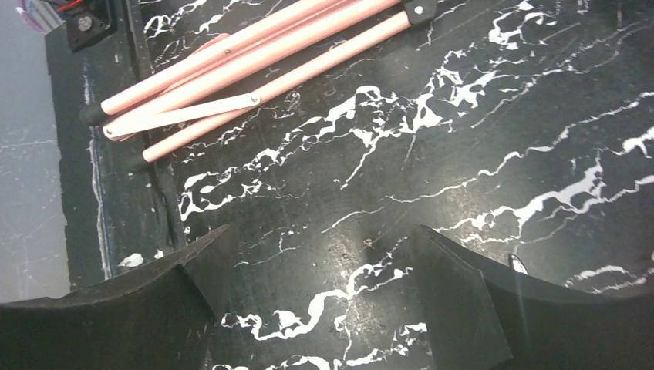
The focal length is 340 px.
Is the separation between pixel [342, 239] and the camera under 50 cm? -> yes
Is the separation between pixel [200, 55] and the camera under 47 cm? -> yes
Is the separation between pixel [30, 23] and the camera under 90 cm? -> yes
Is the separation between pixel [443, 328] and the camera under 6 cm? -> no
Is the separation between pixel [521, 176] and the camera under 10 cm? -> no
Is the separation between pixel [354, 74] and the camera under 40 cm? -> yes
